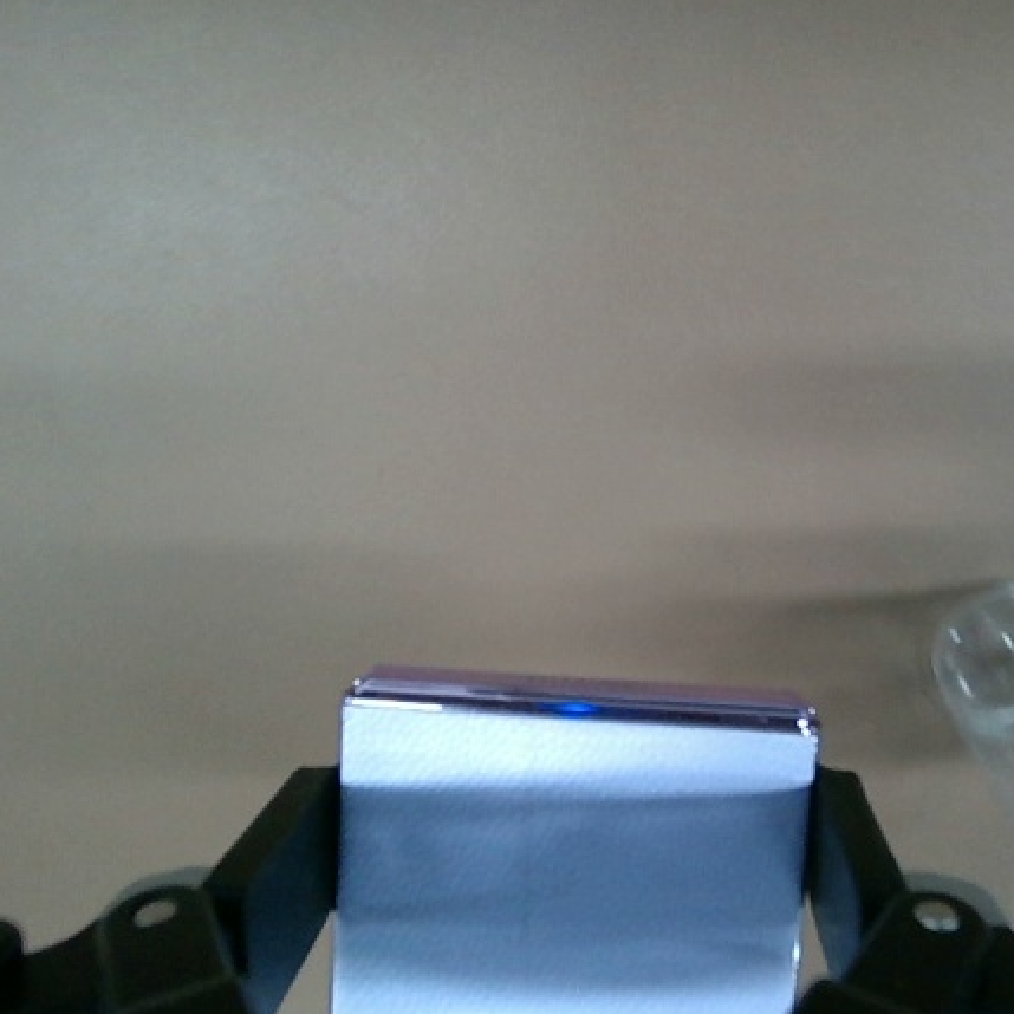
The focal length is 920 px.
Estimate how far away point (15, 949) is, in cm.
10.4
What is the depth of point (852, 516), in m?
0.34
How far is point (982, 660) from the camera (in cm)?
35.5
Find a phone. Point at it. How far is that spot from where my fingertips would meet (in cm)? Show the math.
Where the fingertips would meet: at (583, 804), depth ≈ 16.4 cm
Phone: at (573, 856), depth ≈ 13.9 cm
Forward = object depth − fingertip depth = 13.9 − 16.4 = -2.5 cm
Right of the fingertips ≈ 0.0 cm
Down from the fingertips ≈ -0.1 cm
Total distance = √(forward² + right² + down²) = √((-2.5)² + 0.0² + (-0.1)²) = 2.5 cm
